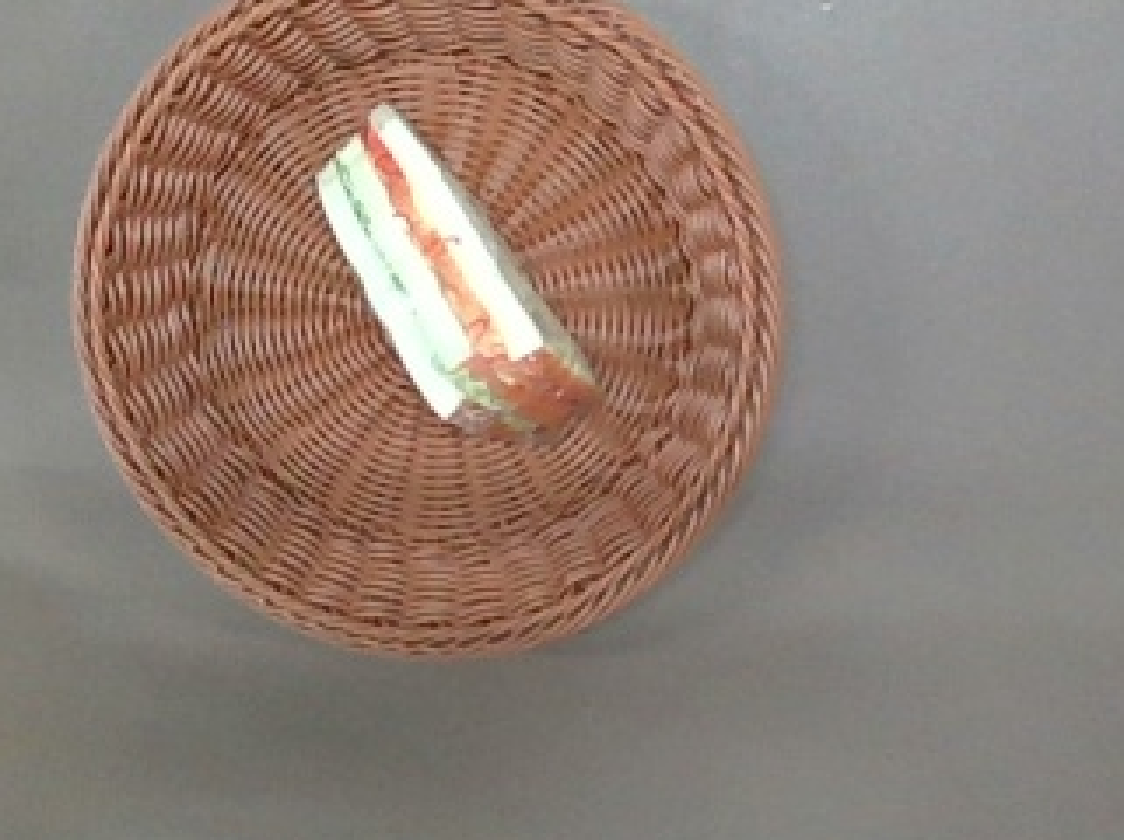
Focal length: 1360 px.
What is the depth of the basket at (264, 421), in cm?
55.8
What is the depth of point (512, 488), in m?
0.615
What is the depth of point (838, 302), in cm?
60.8
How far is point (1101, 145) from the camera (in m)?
0.592
